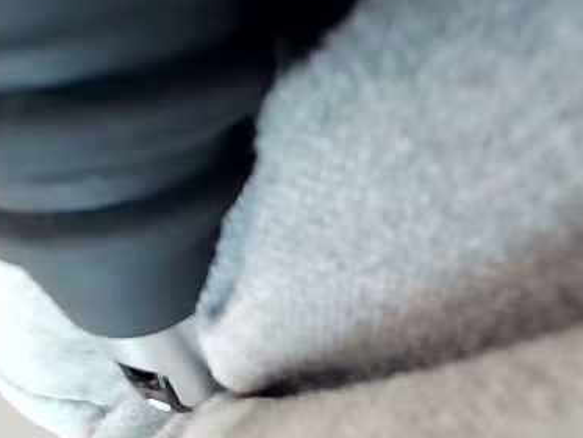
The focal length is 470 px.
Input: The surface at column 186, row 140 — depth (centimeters)? Digits only.
Output: 6.2
Input: As seen in the photo, which lies farther from the camera: the surface at column 0, row 369 or the surface at column 214, row 158?
Output: surface at column 0, row 369
Input: the depth at the surface at column 399, row 349 (centimeters)? Digits only.
Output: 6.2
Input: How far into the scene is the surface at column 214, row 222, counting from the camera (centimeters)? Digits only.
Output: 7.0
Input: Say the depth of the surface at column 92, row 323. I need it in centimeters. Digits only.
Output: 7.7
Input: How far back from the lens is the surface at column 272, row 172 (centimeters)? Digits only.
Output: 6.8
